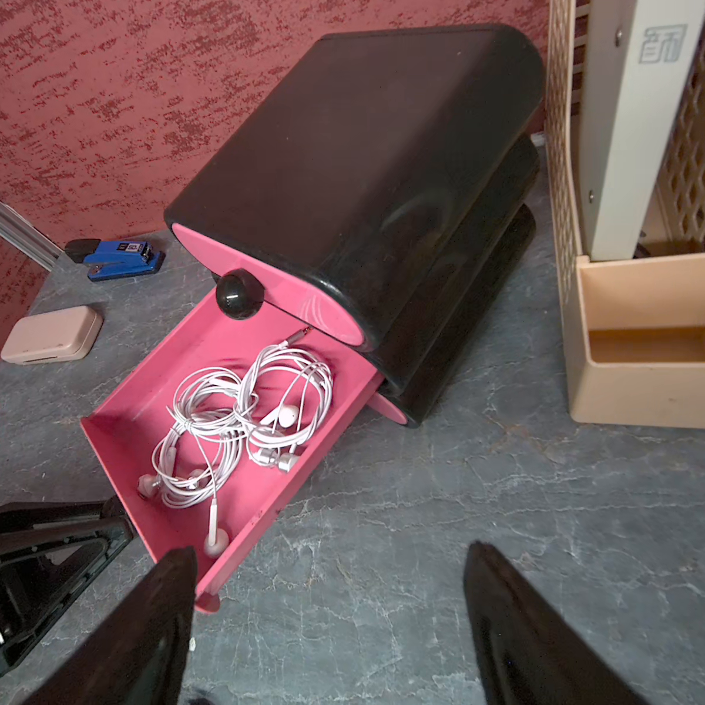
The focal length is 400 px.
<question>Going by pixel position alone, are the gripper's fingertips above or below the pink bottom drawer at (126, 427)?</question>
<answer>Below.</answer>
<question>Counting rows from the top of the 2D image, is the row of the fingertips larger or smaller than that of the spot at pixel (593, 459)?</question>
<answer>Larger.</answer>
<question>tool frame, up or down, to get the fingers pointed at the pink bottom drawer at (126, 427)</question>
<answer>Down.</answer>
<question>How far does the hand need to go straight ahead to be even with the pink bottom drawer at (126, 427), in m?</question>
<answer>0.224 metres.</answer>
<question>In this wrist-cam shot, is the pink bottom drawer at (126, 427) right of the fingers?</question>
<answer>Nope.</answer>
